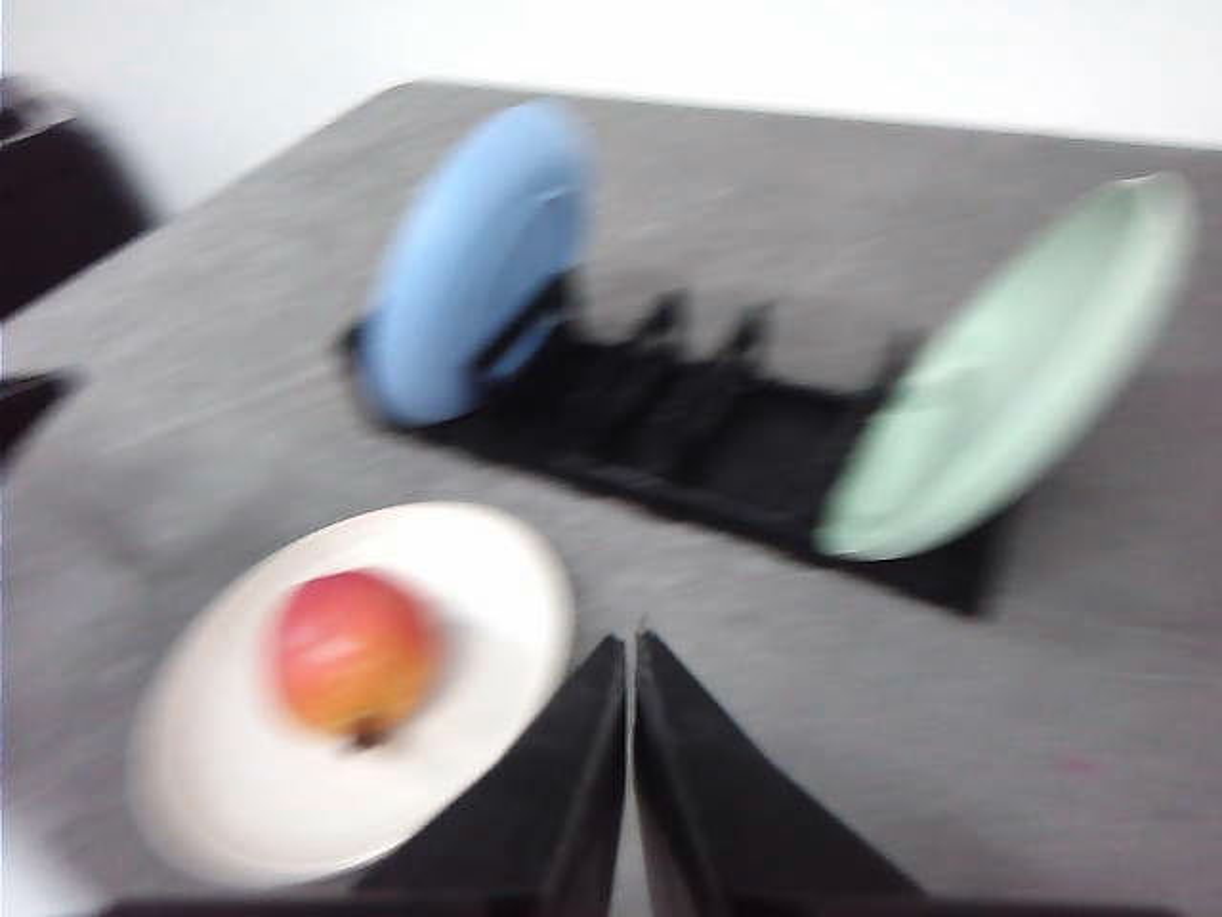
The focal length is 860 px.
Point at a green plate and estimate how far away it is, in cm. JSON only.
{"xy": [990, 440], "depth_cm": 30.7}
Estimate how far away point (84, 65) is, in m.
1.46
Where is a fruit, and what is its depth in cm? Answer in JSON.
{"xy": [354, 635], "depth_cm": 38.0}
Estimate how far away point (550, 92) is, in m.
0.96
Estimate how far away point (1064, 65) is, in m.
0.68
